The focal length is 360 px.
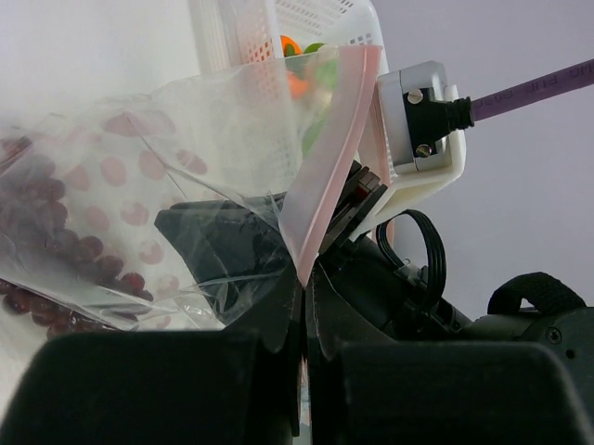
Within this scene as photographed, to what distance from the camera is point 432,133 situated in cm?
13.3

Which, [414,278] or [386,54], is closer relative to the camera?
[414,278]

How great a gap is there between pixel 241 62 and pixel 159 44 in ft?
0.395

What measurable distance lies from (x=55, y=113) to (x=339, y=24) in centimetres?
45.6

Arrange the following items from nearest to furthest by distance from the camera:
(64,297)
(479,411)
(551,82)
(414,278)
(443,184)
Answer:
1. (479,411)
2. (551,82)
3. (443,184)
4. (414,278)
5. (64,297)

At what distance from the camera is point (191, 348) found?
1.32 inches

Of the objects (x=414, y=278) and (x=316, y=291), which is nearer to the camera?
(x=316, y=291)

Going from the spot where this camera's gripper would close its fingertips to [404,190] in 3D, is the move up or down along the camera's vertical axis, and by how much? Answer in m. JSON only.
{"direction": "up", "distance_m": 0.033}

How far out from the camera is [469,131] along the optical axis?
649 millimetres

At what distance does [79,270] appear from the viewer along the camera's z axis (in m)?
0.306

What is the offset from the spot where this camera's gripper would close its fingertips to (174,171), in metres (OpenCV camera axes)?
(-0.117, -0.066, 0.179)

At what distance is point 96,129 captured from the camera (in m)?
0.343

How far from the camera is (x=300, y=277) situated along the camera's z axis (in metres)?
0.123

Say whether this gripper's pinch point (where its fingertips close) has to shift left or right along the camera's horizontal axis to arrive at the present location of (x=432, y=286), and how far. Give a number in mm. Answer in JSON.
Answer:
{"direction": "right", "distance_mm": 65}

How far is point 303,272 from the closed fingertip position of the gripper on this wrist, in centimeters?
2.3

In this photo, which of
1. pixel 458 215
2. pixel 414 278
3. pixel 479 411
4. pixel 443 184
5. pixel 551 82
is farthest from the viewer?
pixel 458 215

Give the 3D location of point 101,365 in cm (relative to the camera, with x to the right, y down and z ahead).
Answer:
(-1.8, 1.3, 3.2)

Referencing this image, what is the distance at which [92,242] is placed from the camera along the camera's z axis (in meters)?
0.313

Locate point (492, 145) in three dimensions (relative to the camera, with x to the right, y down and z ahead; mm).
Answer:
(333, -136, 629)

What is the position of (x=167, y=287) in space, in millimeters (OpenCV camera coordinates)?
(-116, 56, 313)

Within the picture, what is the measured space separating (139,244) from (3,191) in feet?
0.379

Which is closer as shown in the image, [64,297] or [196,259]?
[196,259]

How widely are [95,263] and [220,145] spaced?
0.149m

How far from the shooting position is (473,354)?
0.109 ft

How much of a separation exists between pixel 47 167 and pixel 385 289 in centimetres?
31.0

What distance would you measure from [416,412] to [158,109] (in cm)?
40.1

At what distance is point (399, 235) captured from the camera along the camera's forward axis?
781 millimetres
